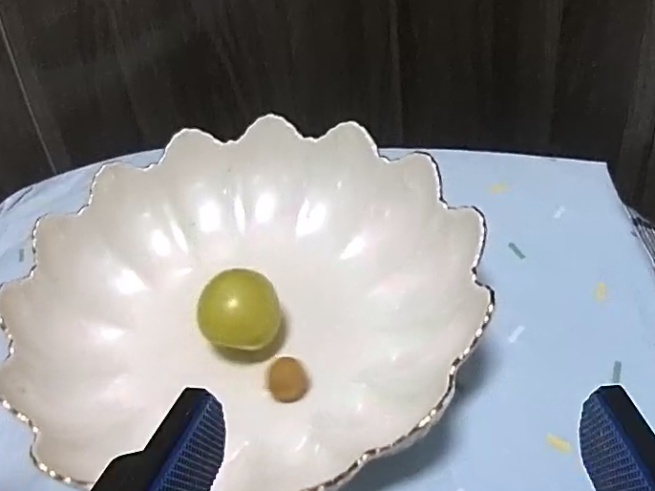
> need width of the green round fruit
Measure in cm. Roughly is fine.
5
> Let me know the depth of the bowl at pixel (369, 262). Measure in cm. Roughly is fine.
37
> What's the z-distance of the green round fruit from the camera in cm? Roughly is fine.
31
